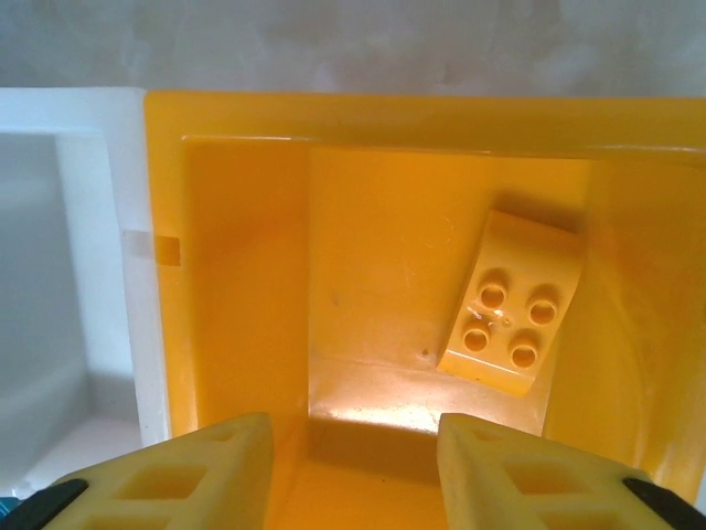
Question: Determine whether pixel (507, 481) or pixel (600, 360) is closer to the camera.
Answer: Pixel (507, 481)

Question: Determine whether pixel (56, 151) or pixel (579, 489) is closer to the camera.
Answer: Pixel (579, 489)

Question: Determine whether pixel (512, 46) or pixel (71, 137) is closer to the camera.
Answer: Pixel (512, 46)

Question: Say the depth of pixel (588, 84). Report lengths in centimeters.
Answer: About 13.7 cm

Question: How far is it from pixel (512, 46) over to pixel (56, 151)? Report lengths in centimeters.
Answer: About 19.2 cm

